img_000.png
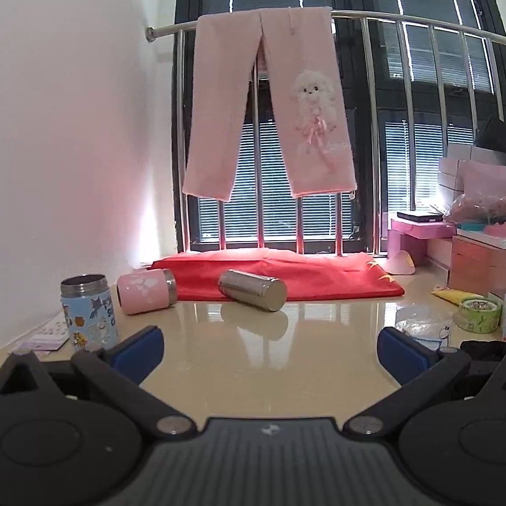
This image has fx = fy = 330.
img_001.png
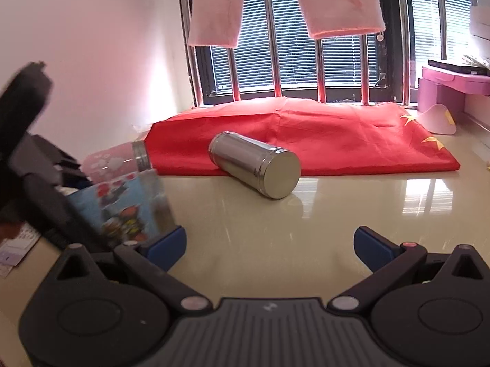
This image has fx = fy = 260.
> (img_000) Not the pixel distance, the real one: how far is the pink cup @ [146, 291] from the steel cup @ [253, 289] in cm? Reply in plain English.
In the real scene, the pink cup @ [146, 291] and the steel cup @ [253, 289] are separated by 21 centimeters, point to point.
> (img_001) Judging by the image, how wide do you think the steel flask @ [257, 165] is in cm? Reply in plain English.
Side to side, the width of the steel flask @ [257, 165] is about 6 centimeters.
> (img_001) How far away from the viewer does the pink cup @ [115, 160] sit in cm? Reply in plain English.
The picture puts the pink cup @ [115, 160] at a depth of 34 centimeters.
